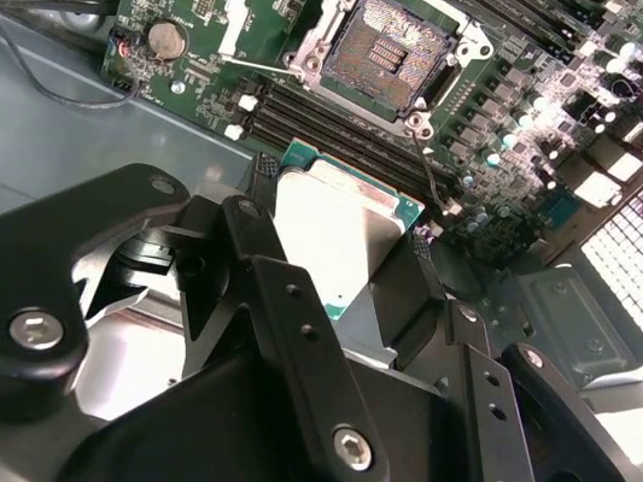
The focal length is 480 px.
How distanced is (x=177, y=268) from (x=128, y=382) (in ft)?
1.058

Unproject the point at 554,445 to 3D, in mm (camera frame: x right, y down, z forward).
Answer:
(49, 43, 103)

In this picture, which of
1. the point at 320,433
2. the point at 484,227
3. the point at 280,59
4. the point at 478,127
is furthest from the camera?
the point at 484,227

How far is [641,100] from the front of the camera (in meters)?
0.281

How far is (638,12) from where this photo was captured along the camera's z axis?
0.858ft

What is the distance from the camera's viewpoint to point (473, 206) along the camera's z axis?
33.2 cm

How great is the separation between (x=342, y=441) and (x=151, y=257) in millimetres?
66

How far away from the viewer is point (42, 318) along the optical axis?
6.5cm

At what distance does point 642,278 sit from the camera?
0.262m

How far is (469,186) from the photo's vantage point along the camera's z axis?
1.041ft

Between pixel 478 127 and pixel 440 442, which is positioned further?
pixel 478 127

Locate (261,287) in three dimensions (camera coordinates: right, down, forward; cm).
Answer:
(-1.1, 0.9, 8.8)

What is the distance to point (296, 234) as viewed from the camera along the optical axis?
150mm

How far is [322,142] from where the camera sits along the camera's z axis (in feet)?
0.992

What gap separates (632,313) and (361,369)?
9.00 inches

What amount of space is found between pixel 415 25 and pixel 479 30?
0.036 m

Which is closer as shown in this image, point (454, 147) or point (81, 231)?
point (81, 231)

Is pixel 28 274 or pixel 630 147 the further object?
pixel 630 147

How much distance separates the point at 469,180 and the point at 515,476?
0.840 ft

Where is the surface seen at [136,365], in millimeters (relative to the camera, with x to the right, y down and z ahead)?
(-157, 106, 400)

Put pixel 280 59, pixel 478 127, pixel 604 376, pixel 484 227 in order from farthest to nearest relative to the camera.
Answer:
pixel 484 227, pixel 478 127, pixel 280 59, pixel 604 376

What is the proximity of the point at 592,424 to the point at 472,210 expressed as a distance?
243 millimetres

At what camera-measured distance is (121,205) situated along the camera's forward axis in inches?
3.70
